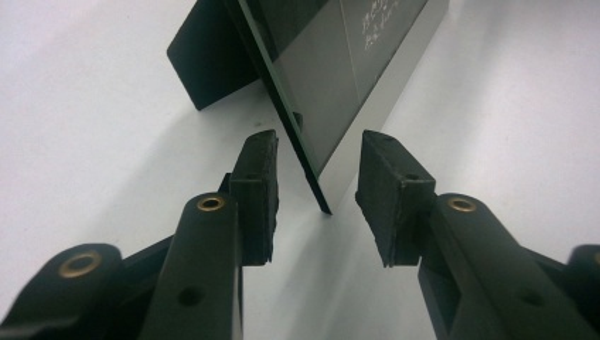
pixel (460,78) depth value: 168 mm
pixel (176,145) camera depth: 162 mm
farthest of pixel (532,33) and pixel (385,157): pixel (532,33)
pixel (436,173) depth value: 141 mm
